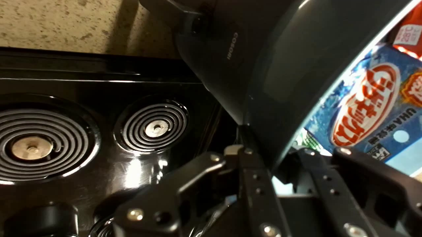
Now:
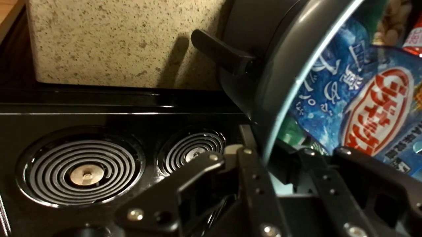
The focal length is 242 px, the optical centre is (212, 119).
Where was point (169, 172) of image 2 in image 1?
[129, 146]
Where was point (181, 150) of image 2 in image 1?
[140, 122]
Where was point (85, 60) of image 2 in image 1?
[14, 18]
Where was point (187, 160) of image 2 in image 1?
[148, 134]
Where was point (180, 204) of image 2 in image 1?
on the gripper
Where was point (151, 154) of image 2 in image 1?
[106, 127]
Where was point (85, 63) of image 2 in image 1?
[14, 22]
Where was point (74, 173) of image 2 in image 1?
[16, 146]
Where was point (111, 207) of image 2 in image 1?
[68, 183]
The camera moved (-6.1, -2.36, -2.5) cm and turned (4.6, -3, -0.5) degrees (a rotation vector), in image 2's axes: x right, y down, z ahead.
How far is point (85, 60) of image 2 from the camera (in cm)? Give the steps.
In image 1: (14, 18)
Lens distortion: small
Without the rotation = (14, 18) rotated by (-4.6, 3, 0.5) degrees = (40, 42)
Parallax in x = 40 - 85 = -45 px
Pixels from centre = 40 - 212 = -172 px
Depth = (focal length * move right - pixels from centre * move ahead) / parallax = (242 * (-6.1) - (-172) * (-2.5)) / (-45) = (-1476.2 - 430) / (-45) = -1906.2 / (-45) = 42.4 cm
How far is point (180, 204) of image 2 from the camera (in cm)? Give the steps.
In image 1: it moves with the camera, so can't triangulate
Depth by eye ~ 9.9 cm
